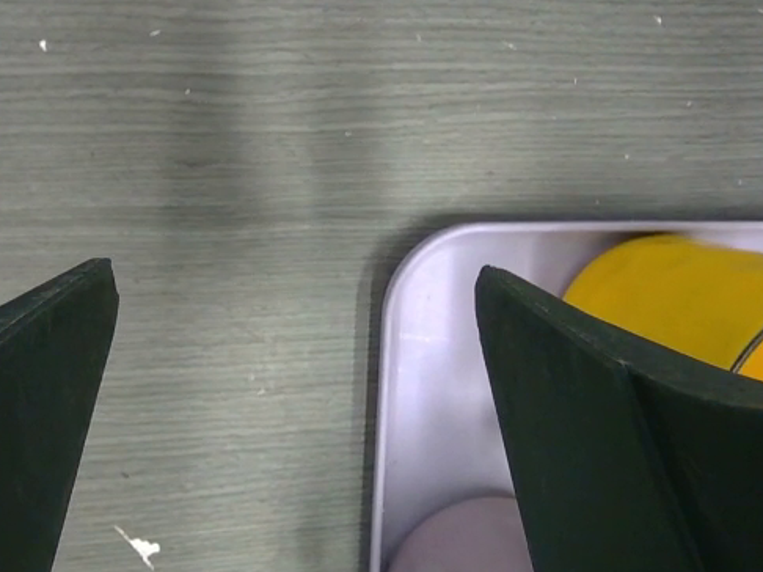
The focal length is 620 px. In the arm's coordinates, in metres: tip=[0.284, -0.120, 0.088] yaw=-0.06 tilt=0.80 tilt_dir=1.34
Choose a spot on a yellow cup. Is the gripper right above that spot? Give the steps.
Yellow cup: pixel (727, 307)
Where the gripper would land: (262, 234)
Offset right in the picture ≈ 0.123 m
Offset up in the picture ≈ -0.013 m
Picture right, in the arm's axes = (cos(yaw), sin(yaw)) = (cos(-0.06), sin(-0.06)) = (0.998, -0.060)
Picture up, in the arm's axes = (-sin(yaw), cos(yaw)) = (0.060, 0.998)
Move = offset right × picture right + offset up × picture up = 0.123 × (0.998, -0.060) + (-0.013) × (0.060, 0.998) = (0.122, -0.020) m
New position = tip + move = (0.284, -0.120) + (0.122, -0.020) = (0.406, -0.140) m
Distance to move = √(0.122² + (-0.020)²) = 0.124 m
Lined up (within 0.02 m)? 0.124 ≥ 0.02, so no
